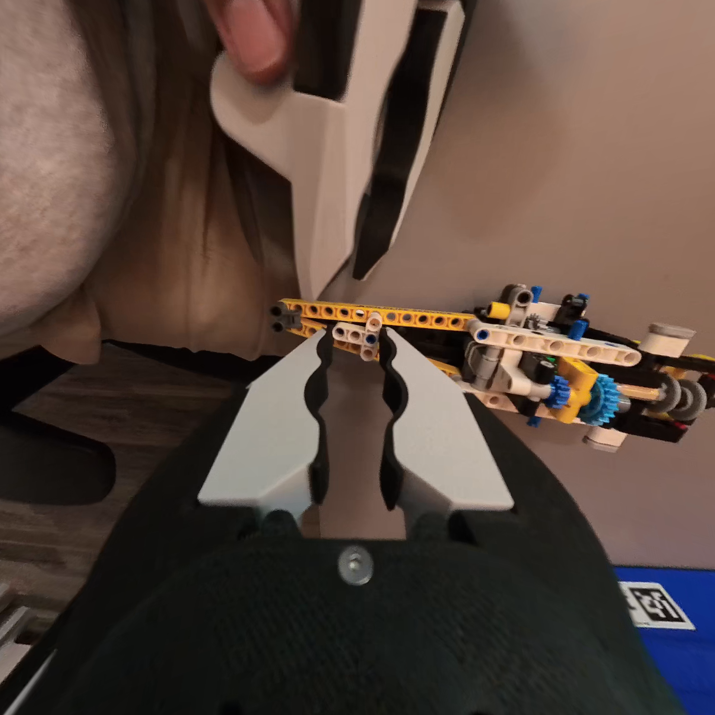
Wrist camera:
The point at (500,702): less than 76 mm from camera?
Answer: Yes.
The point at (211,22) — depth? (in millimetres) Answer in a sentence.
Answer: The point at (211,22) has a depth from the camera of 142 mm.
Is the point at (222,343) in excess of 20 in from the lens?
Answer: No.
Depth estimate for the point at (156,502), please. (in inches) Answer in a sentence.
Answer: In this image, the depth of the point at (156,502) is roughly 2.5 in.
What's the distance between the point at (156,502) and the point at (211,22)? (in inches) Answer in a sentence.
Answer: The distance separating the point at (156,502) and the point at (211,22) is roughly 8.2 in.
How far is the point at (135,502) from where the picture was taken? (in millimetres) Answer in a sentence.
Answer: Along the camera's viewing axis, the point at (135,502) is 63 mm out.
